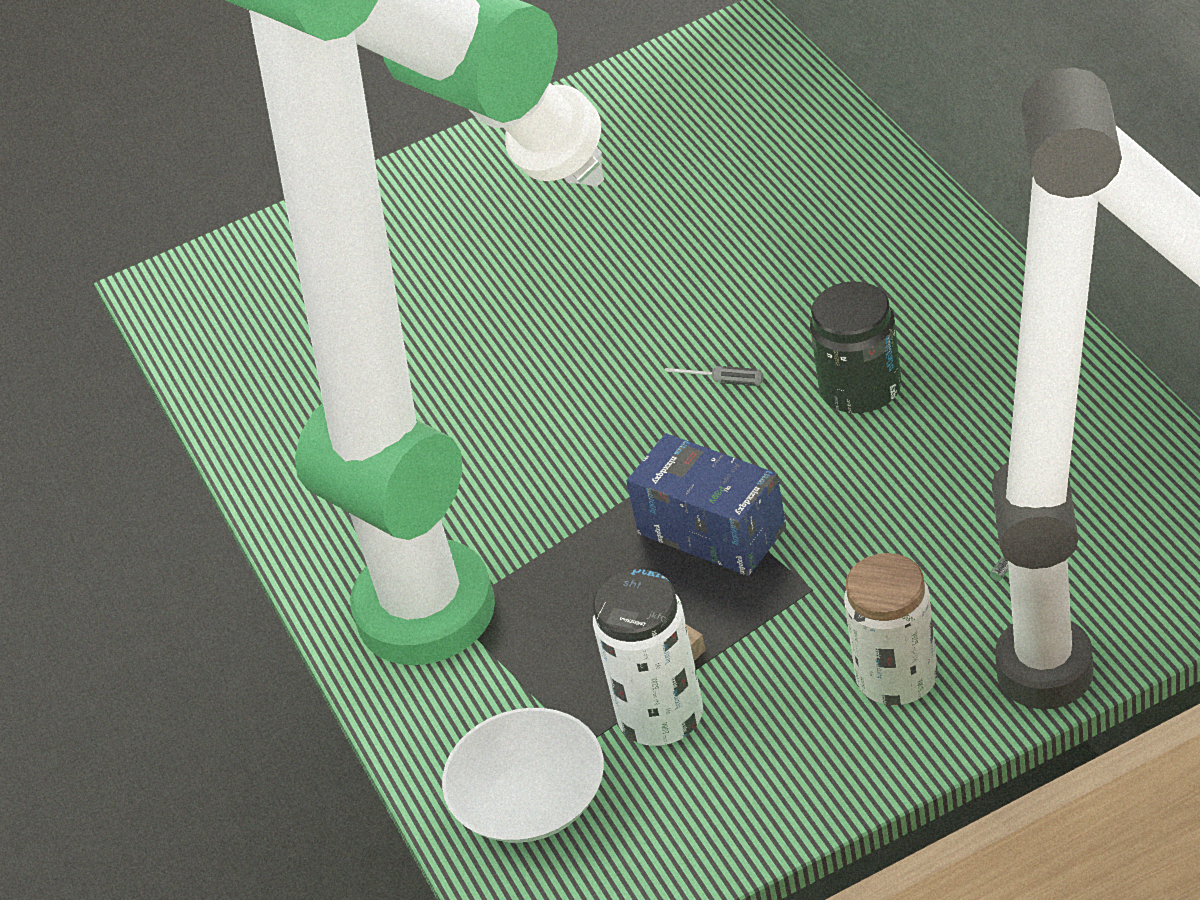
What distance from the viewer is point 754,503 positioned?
2252 millimetres

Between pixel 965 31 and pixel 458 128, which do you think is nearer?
pixel 965 31

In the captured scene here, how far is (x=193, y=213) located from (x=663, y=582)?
2.01 meters

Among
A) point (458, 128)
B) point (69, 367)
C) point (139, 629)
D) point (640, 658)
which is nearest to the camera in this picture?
point (640, 658)

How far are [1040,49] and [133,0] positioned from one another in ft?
7.91

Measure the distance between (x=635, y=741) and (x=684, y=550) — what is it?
0.717ft

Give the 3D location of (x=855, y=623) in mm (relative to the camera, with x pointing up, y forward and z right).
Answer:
(-141, 2103, 207)

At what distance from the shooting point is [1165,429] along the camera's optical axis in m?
2.33

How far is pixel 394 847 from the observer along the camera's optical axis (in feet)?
9.95

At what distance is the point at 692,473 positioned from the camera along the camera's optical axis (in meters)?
2.29

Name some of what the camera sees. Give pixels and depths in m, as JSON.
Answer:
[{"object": "box", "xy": [707, 503], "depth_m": 2.259}]

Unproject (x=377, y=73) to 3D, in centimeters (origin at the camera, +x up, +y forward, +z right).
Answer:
(59.7, 411.2, -35.3)

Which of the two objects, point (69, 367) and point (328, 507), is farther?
point (69, 367)

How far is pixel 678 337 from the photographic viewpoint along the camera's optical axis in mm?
2522

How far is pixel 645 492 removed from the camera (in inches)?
90.20

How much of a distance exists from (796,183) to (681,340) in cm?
24.8

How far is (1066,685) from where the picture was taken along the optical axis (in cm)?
211.2

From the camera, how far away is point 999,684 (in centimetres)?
215.5
